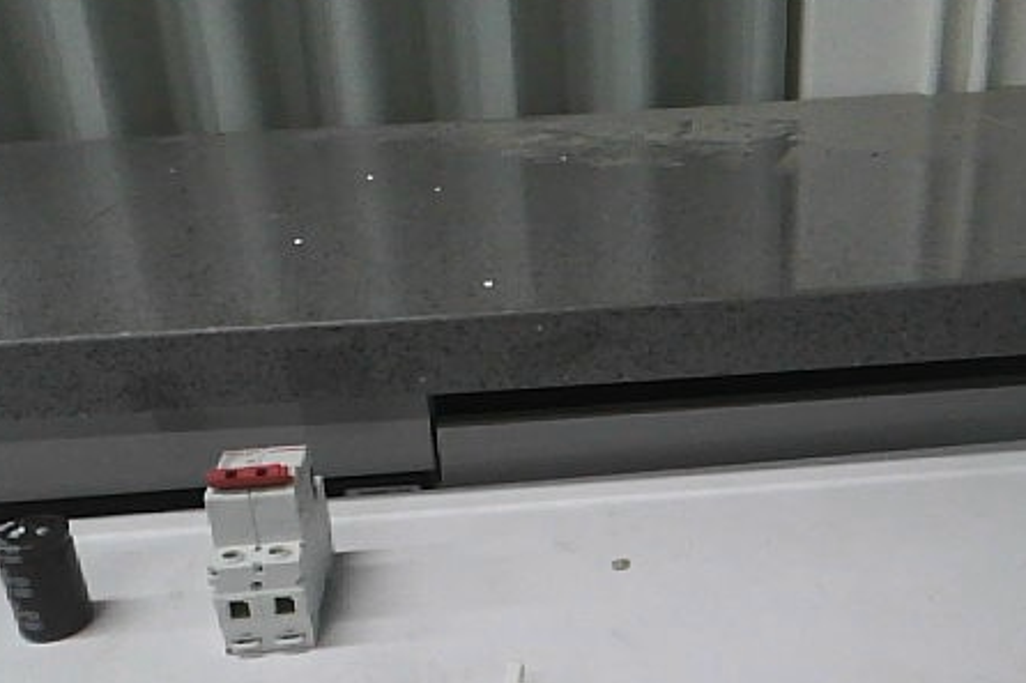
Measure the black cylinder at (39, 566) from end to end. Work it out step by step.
Actual span ≈ 5.3 cm
Endpoints: (23, 517), (63, 637)
Span in the image = √((63 − 23)² + (637 − 517)²) = 126 px
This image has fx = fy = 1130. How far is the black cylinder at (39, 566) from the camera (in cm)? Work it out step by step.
Depth = focal length × actual span ÷ span in the image = 1130 × 5.3 ÷ 126 = 47.5 cm
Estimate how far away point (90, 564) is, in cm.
53.7
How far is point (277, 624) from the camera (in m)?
0.456
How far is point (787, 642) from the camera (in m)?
0.454
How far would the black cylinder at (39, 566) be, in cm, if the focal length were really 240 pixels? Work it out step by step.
Depth = focal length × actual span ÷ span in the image = 240 × 5.3 ÷ 126 = 10.1 cm
